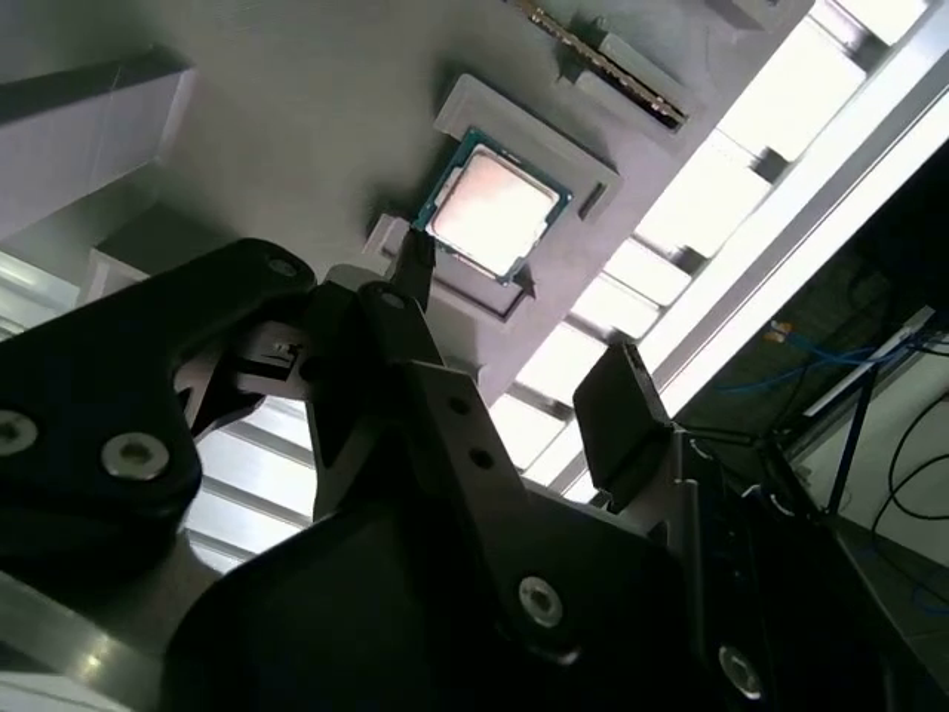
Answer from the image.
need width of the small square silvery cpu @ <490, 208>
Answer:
0.036 m.
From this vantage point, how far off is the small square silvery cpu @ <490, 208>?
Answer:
0.180 m.
